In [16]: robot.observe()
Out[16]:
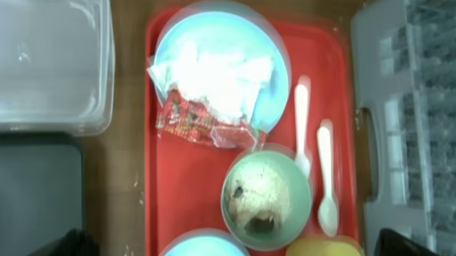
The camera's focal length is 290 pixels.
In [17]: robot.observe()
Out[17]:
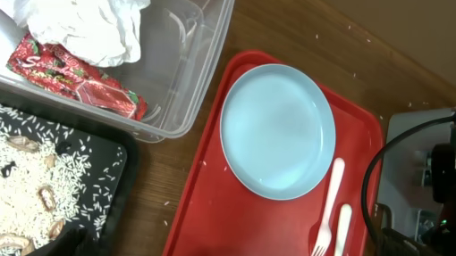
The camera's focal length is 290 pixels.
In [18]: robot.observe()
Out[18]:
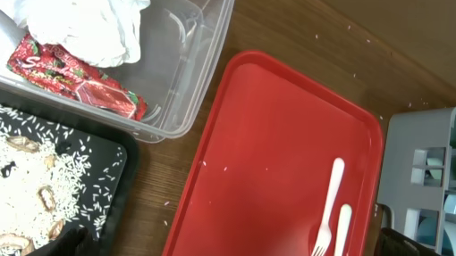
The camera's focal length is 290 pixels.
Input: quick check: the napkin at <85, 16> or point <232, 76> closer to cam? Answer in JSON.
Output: {"value": "napkin at <85, 16>"}
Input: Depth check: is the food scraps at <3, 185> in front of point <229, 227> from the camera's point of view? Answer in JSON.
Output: {"value": true}
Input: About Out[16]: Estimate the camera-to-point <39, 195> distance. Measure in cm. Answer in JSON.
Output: {"value_cm": 32}
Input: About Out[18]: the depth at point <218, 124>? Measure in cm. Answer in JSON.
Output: {"value_cm": 38}
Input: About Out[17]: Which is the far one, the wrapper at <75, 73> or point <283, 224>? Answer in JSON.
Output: {"value": "point <283, 224>"}
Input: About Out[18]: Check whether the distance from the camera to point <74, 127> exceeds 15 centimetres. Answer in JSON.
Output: {"value": true}
